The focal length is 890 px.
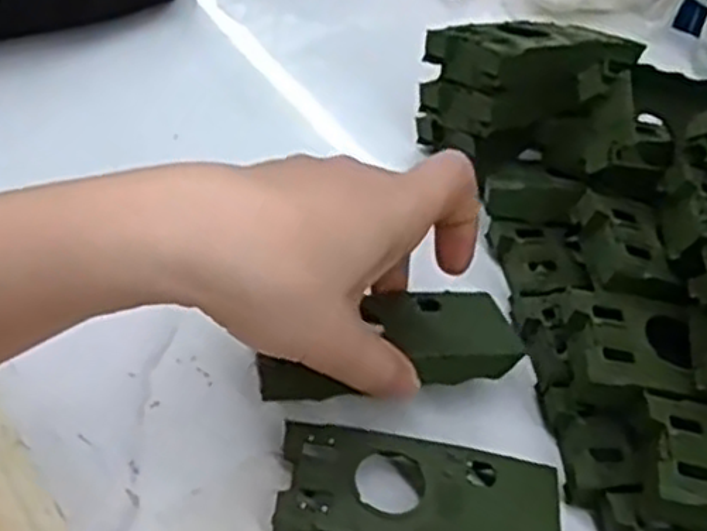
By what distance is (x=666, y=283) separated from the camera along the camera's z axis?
1.198 feet

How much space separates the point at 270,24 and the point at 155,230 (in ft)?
1.099

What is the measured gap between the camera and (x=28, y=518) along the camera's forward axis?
307 millimetres

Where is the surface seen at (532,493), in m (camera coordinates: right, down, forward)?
(0.067, 0.086, 0.333)

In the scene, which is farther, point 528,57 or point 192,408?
point 528,57

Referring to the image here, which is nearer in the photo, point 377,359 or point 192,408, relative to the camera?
point 377,359

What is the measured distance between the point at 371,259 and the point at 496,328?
0.093 meters

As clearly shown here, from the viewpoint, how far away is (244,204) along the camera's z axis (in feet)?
0.874

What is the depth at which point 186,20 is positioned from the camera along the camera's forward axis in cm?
53.3

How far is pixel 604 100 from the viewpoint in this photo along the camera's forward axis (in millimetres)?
399

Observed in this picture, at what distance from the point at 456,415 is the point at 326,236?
124 millimetres

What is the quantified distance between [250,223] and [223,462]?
0.116 m

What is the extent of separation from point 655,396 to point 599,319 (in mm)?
35

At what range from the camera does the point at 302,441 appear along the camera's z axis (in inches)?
12.82

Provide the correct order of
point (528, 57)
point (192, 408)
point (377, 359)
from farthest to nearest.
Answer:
1. point (528, 57)
2. point (192, 408)
3. point (377, 359)

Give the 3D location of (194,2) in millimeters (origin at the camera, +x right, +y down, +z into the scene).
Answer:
(-96, -151, 540)

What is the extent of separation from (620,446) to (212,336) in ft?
0.555

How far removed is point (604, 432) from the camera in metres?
0.346

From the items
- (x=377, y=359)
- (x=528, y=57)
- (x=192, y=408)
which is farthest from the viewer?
(x=528, y=57)

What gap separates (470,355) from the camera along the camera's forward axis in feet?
1.138

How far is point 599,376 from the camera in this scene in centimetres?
33.4

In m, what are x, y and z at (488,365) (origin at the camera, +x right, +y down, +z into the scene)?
(0.052, 0.040, 0.353)
